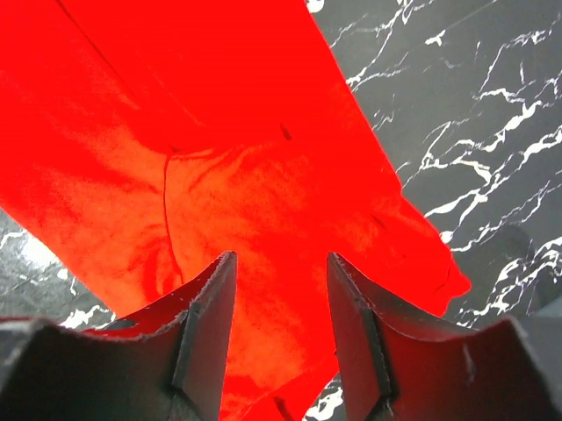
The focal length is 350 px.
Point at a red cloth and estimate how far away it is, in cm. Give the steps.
Position in the image: (178, 132)
Opposite edges: (63, 261), (349, 93)
Span in pixels = sqrt((349 - 63)**2 + (261 - 93)**2) = 332 px
Physical span ~ 22.9 cm
Distance = focal length * physical span / span in pixels = 350 * 22.9 / 332 = 24.1 cm
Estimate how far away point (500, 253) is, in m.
0.319
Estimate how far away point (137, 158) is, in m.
0.223
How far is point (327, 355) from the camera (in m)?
0.291
